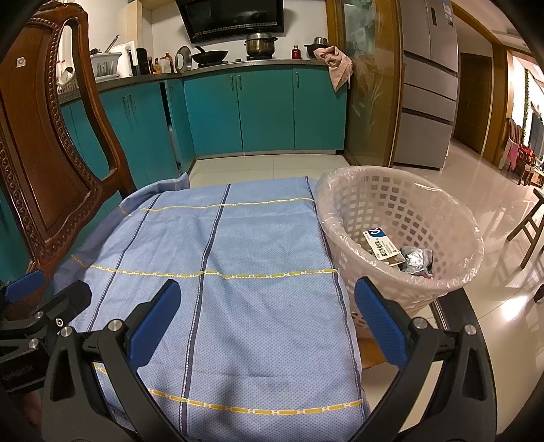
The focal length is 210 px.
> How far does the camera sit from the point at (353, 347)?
6.5in
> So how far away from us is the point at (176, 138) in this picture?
48.6in
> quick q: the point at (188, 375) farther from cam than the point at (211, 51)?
No
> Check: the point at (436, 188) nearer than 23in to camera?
Yes
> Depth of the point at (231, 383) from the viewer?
5.7in
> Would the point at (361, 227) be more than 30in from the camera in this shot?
No
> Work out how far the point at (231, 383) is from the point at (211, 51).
75.3in
